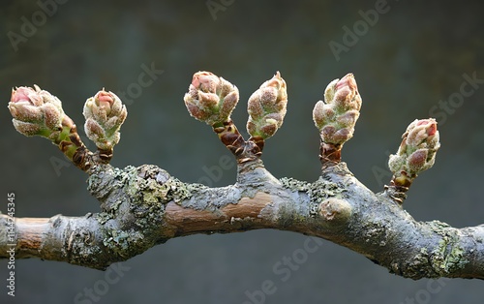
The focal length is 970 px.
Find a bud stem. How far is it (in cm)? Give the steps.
Position in the image: (237, 142)
Edges: (214, 124), (258, 158)
Apparent size = √((258 − 214)² + (158 − 124)²) = 56 px
Real size ≈ 1.0 cm
Depth = focal length × real size ÷ apparent size = 970 × 1.0 ÷ 56 = 17.3 cm
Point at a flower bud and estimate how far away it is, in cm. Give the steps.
Position in the image: (338, 110)
Edges: (329, 142), (347, 74)
Apparent size = √((347 − 329)² + (142 − 74)²) = 70 px
Real size ≈ 1.3 cm
Depth = focal length × real size ÷ apparent size = 970 × 1.3 ÷ 70 = 18.0 cm
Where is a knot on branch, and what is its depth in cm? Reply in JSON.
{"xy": [335, 210], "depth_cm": 16.9}
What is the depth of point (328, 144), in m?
0.176
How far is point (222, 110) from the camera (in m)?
0.171
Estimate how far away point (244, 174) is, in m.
0.175
